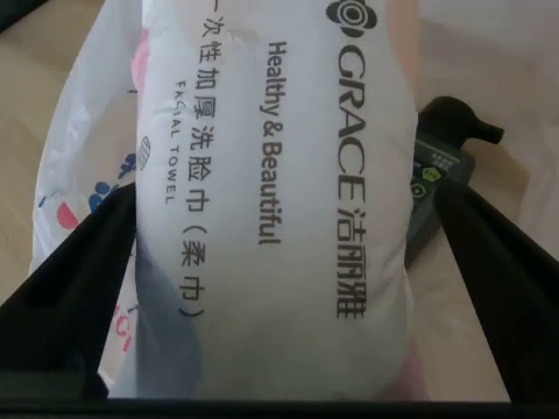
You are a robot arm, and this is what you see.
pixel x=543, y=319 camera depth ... 7.9cm
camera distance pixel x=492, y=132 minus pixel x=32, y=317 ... 15.9cm
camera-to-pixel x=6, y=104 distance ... 41.8cm
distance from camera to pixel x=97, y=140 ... 14.1cm
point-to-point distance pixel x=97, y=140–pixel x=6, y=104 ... 38.0cm
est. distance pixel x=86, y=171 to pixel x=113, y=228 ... 5.4cm
